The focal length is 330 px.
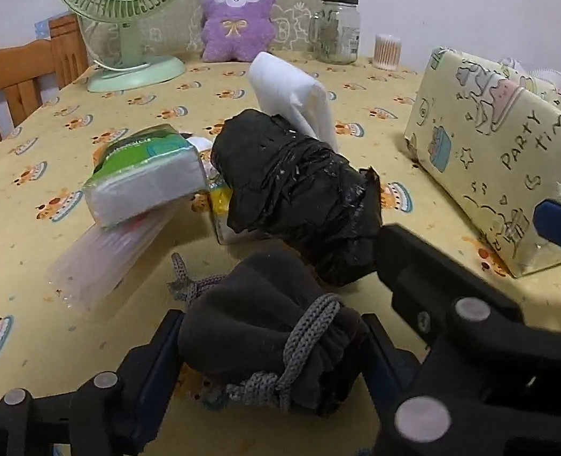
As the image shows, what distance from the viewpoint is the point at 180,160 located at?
0.134 meters

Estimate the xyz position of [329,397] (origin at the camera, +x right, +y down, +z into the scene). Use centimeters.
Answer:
(1.6, 5.3, 9.2)

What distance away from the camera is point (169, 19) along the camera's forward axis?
0.569 m

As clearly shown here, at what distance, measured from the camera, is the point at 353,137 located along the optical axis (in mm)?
296

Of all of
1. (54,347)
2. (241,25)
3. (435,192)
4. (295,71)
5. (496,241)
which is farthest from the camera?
(241,25)

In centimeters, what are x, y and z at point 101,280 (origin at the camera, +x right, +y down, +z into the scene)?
(-7.7, 2.3, 12.6)

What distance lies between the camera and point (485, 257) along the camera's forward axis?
17.7 cm

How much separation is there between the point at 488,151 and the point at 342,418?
170mm

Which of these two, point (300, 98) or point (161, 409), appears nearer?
point (161, 409)

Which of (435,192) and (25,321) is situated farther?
(435,192)

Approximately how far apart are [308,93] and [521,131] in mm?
121

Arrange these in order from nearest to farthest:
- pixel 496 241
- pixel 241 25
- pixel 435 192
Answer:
1. pixel 496 241
2. pixel 435 192
3. pixel 241 25

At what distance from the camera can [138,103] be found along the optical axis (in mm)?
368

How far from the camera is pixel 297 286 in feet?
0.362

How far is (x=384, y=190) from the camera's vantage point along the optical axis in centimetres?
22.6

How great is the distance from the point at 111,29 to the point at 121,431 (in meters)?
0.759

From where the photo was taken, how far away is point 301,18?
61.8cm

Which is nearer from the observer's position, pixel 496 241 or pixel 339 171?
pixel 339 171

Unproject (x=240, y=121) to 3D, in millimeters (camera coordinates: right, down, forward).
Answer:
(-21, -56, 164)

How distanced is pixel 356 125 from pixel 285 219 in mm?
226

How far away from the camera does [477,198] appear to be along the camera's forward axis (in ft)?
0.615

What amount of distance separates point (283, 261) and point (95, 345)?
9.1 centimetres

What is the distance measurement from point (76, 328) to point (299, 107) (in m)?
0.146
